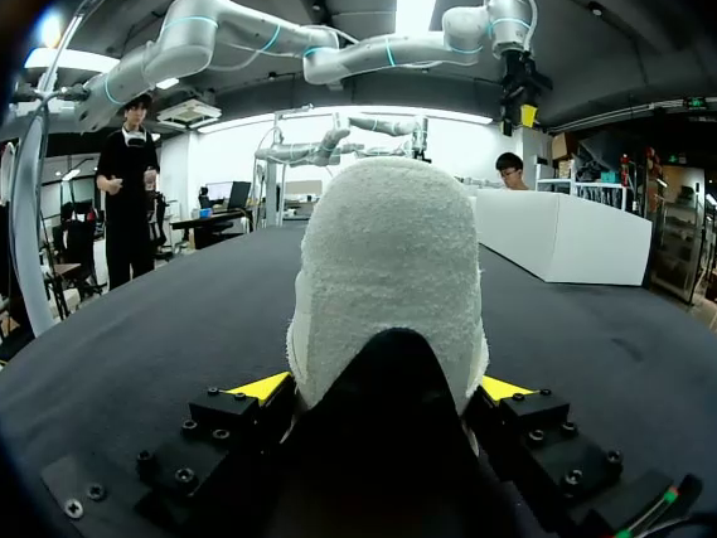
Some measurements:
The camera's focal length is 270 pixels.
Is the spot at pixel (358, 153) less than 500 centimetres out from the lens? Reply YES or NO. YES.
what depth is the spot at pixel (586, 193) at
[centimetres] 251.8 centimetres.
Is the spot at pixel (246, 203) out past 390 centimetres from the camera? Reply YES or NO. NO.
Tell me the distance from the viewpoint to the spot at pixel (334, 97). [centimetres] 412.5 centimetres.
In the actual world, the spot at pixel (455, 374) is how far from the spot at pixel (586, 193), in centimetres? 406.5 centimetres.
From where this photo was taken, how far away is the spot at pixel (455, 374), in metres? 0.082 metres.
